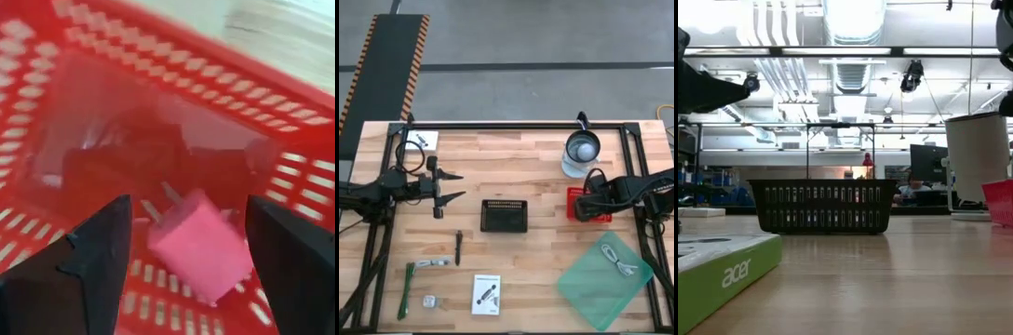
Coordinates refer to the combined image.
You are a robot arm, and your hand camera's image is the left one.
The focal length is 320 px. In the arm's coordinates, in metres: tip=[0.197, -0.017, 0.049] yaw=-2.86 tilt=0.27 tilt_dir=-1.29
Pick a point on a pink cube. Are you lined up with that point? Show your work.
Pink cube: at (200, 247)
Spot straight below the gripper: (185, 182)
Offset right in the image: about 0.005 m
Offset up in the image: about -0.023 m
Image right, in the arm's axes = (cos(yaw), sin(yaw)) = (cos(-2.86), sin(-2.86)) = (-0.961, -0.278)
Image up, in the arm's axes = (-sin(yaw), cos(yaw)) = (0.278, -0.961)
Move = offset right * image right + offset up * image up = 0.005 * (-0.961, -0.278) + (-0.023) * (0.278, -0.961) = (-0.011, 0.021) m
Goal = tip + move = (0.197, -0.017) + (-0.011, 0.021) = (0.186, 0.004) m
Length of the move = sqrt((-0.011)^2 + 0.021^2) = 0.024 m
Lined up (within 0.02 m)? 0.024 >= 0.02, so no
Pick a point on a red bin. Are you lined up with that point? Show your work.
Red bin: at (10, 130)
Spot straight below the gripper: (185, 182)
Offset right in the image: about -0.083 m
Offset up in the image: about 0.027 m
Image right, in the arm's axes = (cos(yaw), sin(yaw)) = (cos(-2.86), sin(-2.86)) = (-0.961, -0.278)
Image up, in the arm's axes = (-sin(yaw), cos(yaw)) = (0.278, -0.961)
Move = offset right * image right + offset up * image up = -0.083 * (-0.961, -0.278) + 0.027 * (0.278, -0.961) = (0.087, -0.003) m
Goal = tip + move = (0.197, -0.017) + (0.087, -0.003) = (0.284, -0.020) m
Length of the move = sqrt(0.087^2 + (-0.003)^2) = 0.087 m
Lined up (within 0.02 m)? 0.087 >= 0.02, so no
